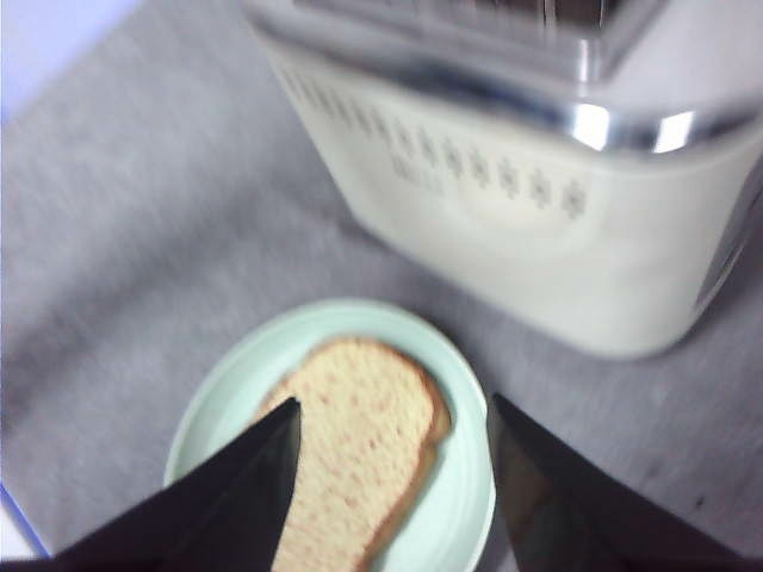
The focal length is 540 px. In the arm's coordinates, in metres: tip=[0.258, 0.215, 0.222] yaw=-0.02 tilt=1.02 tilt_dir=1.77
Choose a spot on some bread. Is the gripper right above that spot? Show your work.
Bread: pixel (358, 442)
Spot straight below the gripper: (513, 554)
Gap right in the picture ≈ -0.076 m
Gap up in the picture ≈ 0.055 m
Picture right, in the arm's axes = (cos(yaw), sin(yaw)) = (cos(-0.02), sin(-0.02)) = (1.000, -0.020)
Picture up, in the arm's axes = (-sin(yaw), cos(yaw)) = (0.020, 1.000)
Move = gap right * picture right + gap up * picture up = -0.076 * (1.000, -0.020) + 0.055 * (0.020, 1.000) = (-0.075, 0.057) m
New position = tip + move = (0.258, 0.215) + (-0.075, 0.057) = (0.183, 0.272) m
Distance to move = sqrt((-0.075)^2 + 0.057^2) = 0.094 m
Lined up (within 0.02 m)? 0.094 >= 0.02, so no
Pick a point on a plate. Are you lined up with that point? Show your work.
Plate: pixel (240, 380)
Spot straight below the gripper: (513, 554)
Gap right in the picture ≈ -0.162 m
Gap up in the picture ≈ 0.106 m
Picture right, in the arm's axes = (cos(yaw), sin(yaw)) = (cos(-0.02), sin(-0.02)) = (1.000, -0.020)
Picture up, in the arm's axes = (-sin(yaw), cos(yaw)) = (0.020, 1.000)
Move = gap right * picture right + gap up * picture up = -0.162 * (1.000, -0.020) + 0.106 * (0.020, 1.000) = (-0.160, 0.109) m
New position = tip + move = (0.258, 0.215) + (-0.160, 0.109) = (0.098, 0.324) m
Distance to move = sqrt((-0.160)^2 + 0.109^2) = 0.194 m
Lined up (within 0.02 m)? 0.194 >= 0.02, so no
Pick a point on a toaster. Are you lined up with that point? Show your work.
Toaster: pixel (513, 225)
Spot straight below the gripper: (513, 554)
Gap right in the picture ≈ 0.031 m
Gap up in the picture ≈ 0.114 m
Picture right, in the arm's axes = (cos(yaw), sin(yaw)) = (cos(-0.02), sin(-0.02)) = (1.000, -0.020)
Picture up, in the arm's axes = (-sin(yaw), cos(yaw)) = (0.020, 1.000)
Move = gap right * picture right + gap up * picture up = 0.031 * (1.000, -0.020) + 0.114 * (0.020, 1.000) = (0.033, 0.113) m
New position = tip + move = (0.258, 0.215) + (0.033, 0.113) = (0.291, 0.328) m
Distance to move = sqrt(0.033^2 + 0.113^2) = 0.118 m
Lined up (within 0.02 m)? 0.118 >= 0.02, so no
